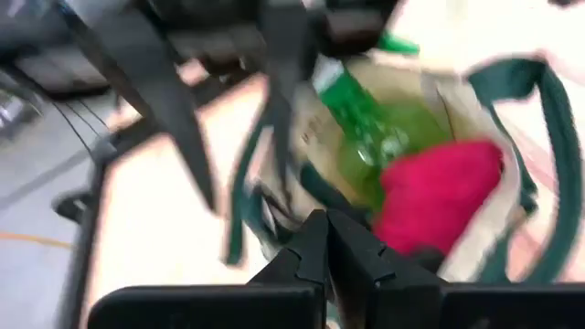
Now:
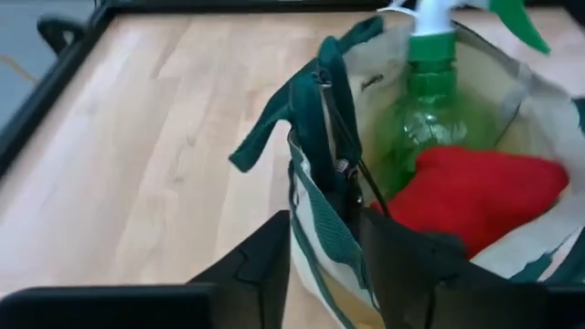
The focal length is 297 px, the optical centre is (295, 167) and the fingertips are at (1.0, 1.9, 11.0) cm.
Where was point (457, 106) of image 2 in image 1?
[388, 118]
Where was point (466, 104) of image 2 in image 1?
[394, 113]
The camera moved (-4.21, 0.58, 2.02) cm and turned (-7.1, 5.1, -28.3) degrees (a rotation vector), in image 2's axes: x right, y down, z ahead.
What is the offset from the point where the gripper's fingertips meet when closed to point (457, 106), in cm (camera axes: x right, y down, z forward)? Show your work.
Same point in image 1: (388, 118)
Lens distortion: small
Corrected for the turn = (388, 118) rotated by (7.1, -5.1, 28.3) degrees = (383, 126)
Parallax in x = 383 - 457 = -74 px
Pixels from centre = 383 - 295 = 88 px
Depth = (focal length * move right - pixels from centre * move ahead) / parallax = (297 * (-4.21) - 88 * 2.02) / (-74) = (-1250.37 - 177.76) / (-74) = -1428.13 / (-74) = 19.3 cm
Right of the camera ~ 10.7 cm
Down from the camera ~ -4.0 cm
Offset = (right, down, depth) - fingertips = (10.7, -4.0, 19.3) - (1.0, 1.9, 11.0) = (9.7, -5.9, 8.3) cm
Would the fingertips close on that exact spot? no
